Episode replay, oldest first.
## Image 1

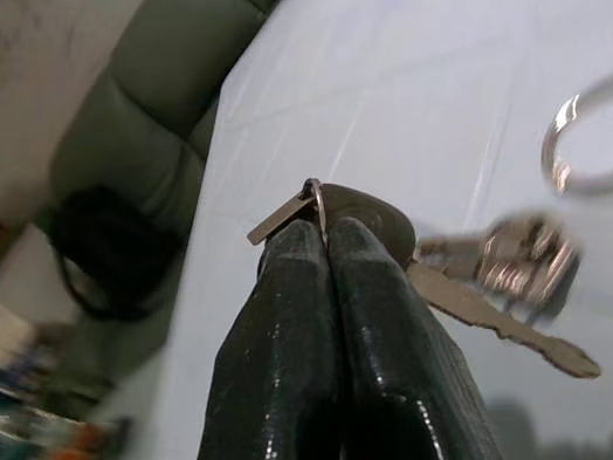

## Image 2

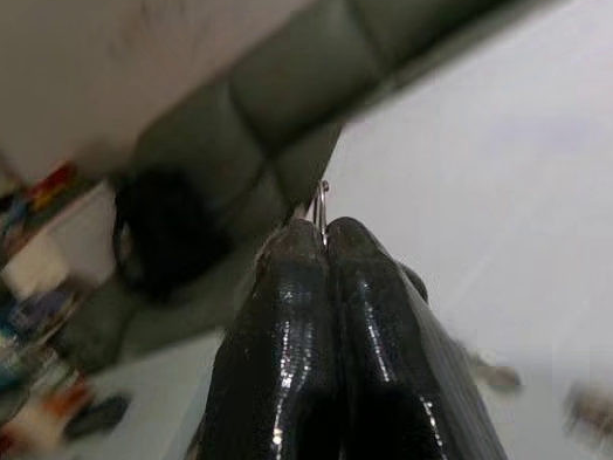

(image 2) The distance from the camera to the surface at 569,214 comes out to 11.5 in.
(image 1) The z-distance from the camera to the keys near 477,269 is 5.8 in.
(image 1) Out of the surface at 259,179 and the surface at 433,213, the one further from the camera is the surface at 259,179.
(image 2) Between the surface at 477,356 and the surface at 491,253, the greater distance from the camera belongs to the surface at 491,253.
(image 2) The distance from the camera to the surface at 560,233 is 11.1 in.
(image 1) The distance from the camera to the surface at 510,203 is 6.2 in.
